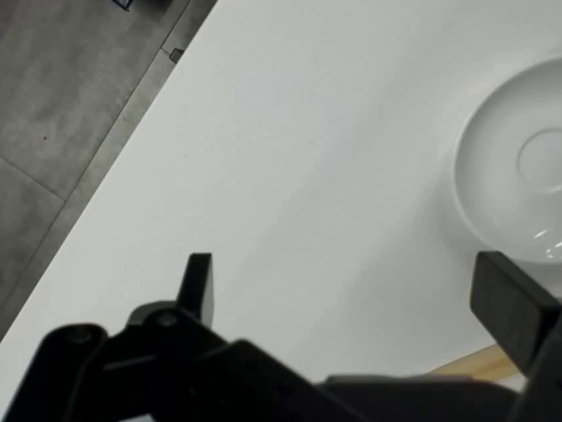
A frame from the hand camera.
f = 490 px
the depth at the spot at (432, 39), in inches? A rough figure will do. 11 inches, roughly.
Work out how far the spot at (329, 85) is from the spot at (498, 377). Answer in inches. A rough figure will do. approx 9 inches
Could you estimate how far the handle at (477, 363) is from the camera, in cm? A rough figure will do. It's about 33 centimetres away.
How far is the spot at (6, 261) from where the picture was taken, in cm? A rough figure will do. Close to 120 centimetres.
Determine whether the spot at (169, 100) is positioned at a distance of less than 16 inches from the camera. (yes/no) yes
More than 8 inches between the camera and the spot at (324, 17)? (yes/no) yes
